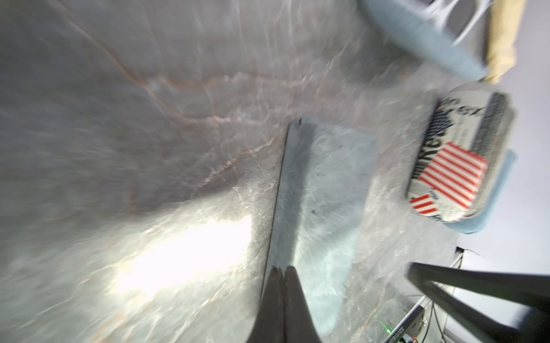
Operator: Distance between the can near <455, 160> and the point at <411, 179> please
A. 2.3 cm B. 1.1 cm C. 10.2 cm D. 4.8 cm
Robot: D
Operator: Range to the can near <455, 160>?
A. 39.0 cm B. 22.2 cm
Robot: B
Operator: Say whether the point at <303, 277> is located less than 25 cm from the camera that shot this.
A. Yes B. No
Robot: A
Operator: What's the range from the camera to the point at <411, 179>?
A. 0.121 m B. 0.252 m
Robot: B
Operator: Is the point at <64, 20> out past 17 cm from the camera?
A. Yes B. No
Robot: B
